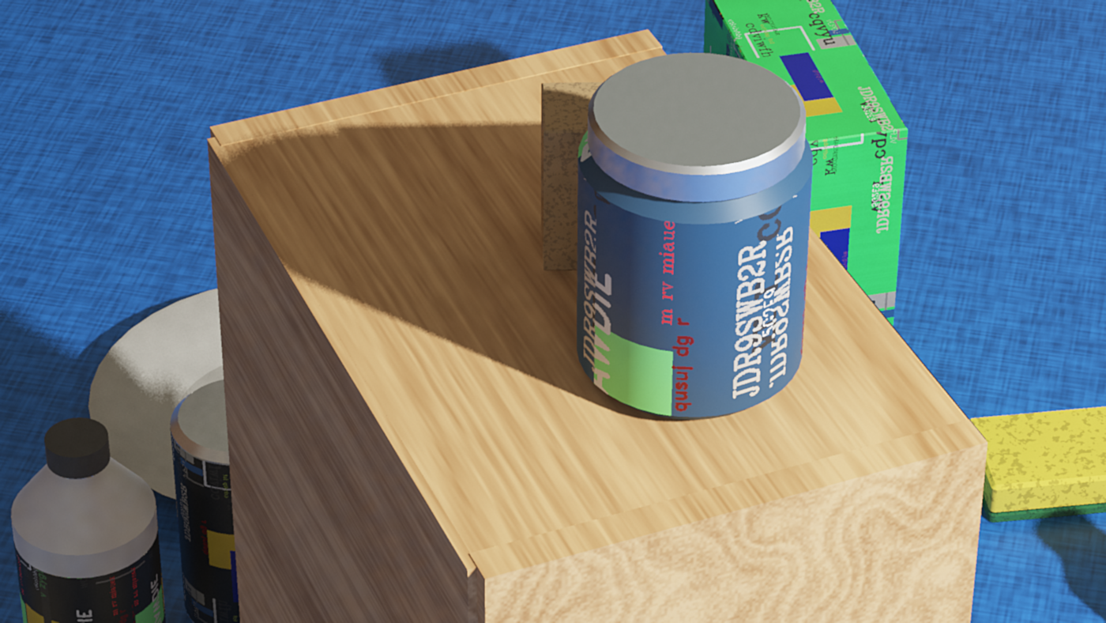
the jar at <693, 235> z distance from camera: 1.2 m
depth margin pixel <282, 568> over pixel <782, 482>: 0.2 m
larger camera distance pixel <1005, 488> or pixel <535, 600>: pixel <1005, 488>
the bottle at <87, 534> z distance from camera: 1.6 m
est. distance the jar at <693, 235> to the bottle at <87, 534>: 0.5 m
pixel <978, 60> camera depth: 2.2 m
